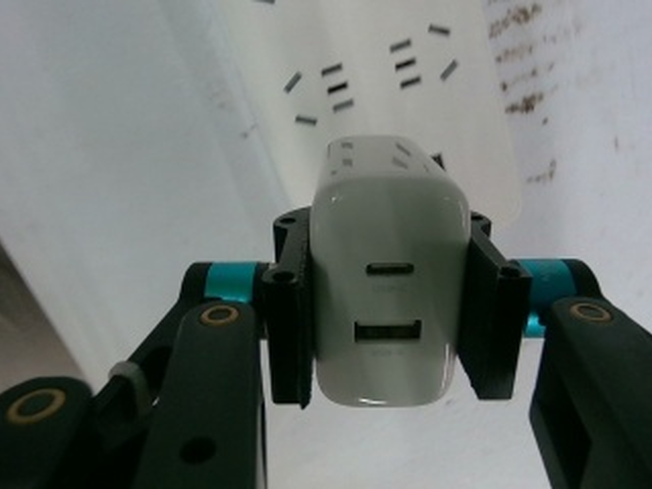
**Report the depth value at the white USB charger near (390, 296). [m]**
0.090 m

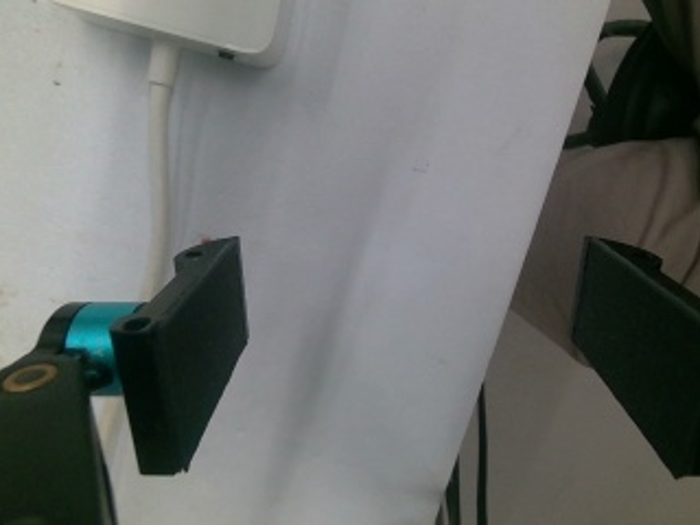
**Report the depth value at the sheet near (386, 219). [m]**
0.221 m

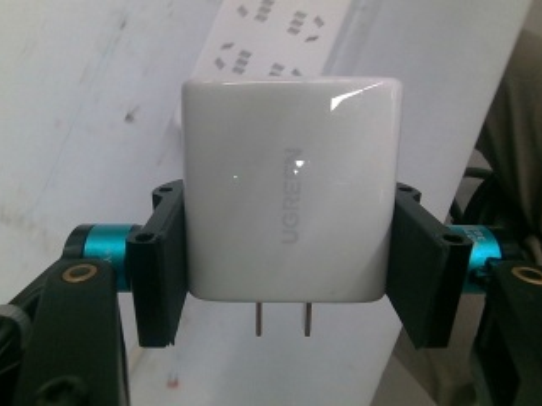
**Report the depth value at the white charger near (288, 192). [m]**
0.088 m

